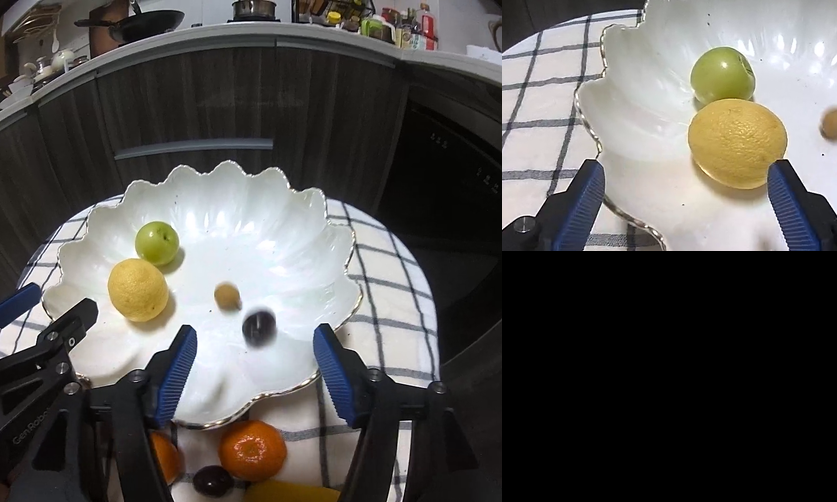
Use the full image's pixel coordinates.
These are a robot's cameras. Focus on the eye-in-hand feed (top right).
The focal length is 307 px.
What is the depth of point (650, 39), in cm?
24.7
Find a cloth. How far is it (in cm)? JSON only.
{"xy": [515, 122], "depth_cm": 24.6}
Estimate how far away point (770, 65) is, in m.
0.281
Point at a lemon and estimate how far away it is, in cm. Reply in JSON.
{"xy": [736, 142], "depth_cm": 16.4}
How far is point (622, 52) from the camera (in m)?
0.223
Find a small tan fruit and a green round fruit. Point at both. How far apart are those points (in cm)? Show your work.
Small tan fruit: at (835, 123), depth ≈ 20.5 cm
Green round fruit: at (722, 74), depth ≈ 21.5 cm
Gap across the image ≈ 9.0 cm
Depth gap = 21.5 − 20.5 = 1.0 cm
Straight-line distance = √(gap across the image² + depth gap²) = √(9.0² + 1.0²) = 9.1 cm
